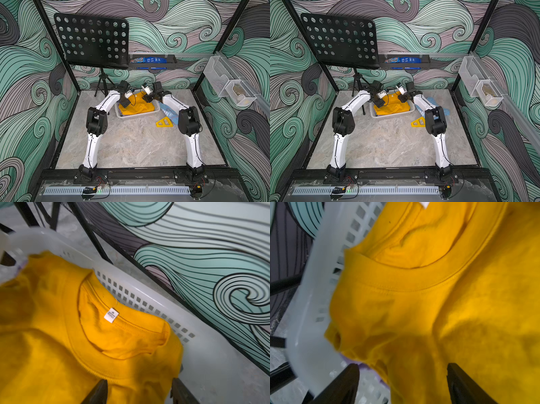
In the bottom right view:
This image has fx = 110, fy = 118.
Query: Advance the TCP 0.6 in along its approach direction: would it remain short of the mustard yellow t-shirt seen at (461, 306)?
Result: Yes
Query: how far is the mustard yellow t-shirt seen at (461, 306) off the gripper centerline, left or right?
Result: Right 5.6 cm
